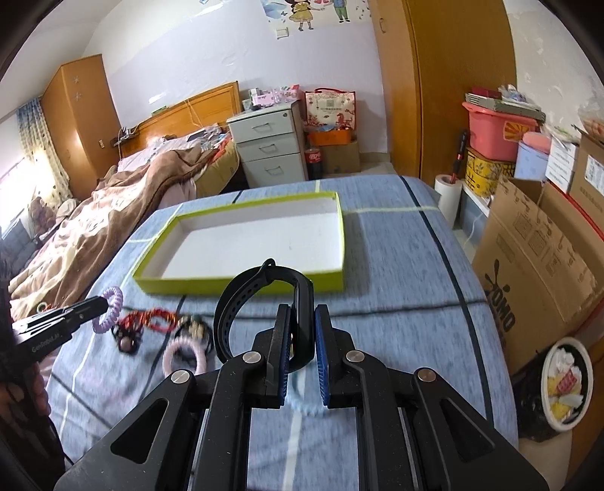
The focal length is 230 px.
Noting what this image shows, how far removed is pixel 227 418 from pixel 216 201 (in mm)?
443

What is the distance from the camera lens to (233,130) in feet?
3.93

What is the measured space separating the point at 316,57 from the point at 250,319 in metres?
1.75

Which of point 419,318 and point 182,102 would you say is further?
point 182,102

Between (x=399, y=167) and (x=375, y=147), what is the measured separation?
0.43 meters

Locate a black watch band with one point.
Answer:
[242,298]

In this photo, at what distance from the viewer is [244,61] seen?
1.25 m

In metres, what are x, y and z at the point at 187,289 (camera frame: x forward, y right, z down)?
(0.248, -0.133, 0.042)

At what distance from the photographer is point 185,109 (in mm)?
1447

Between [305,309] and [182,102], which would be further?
[182,102]

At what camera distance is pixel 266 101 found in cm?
131.3

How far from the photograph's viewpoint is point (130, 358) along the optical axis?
0.20m

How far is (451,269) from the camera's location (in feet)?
0.70

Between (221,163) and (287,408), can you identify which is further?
(221,163)

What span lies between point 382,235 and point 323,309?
19.5 cm

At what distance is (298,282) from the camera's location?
0.413 ft

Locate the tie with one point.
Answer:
(113,308)

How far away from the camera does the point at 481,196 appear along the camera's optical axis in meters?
0.73

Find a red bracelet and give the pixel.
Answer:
(151, 317)

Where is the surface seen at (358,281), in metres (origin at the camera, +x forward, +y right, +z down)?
(0.229, 0.059, 0.028)
